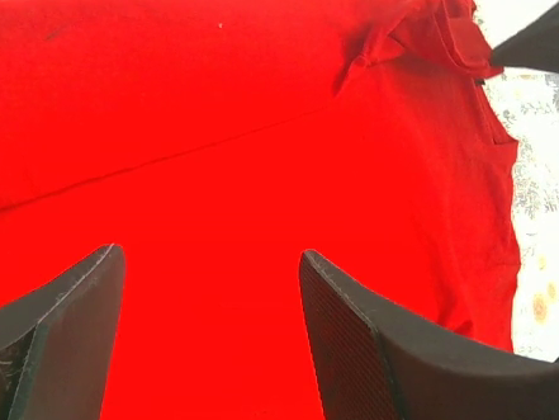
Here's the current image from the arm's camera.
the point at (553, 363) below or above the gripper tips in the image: below
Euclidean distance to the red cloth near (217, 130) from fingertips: 18.9 cm
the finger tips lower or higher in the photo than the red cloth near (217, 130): lower
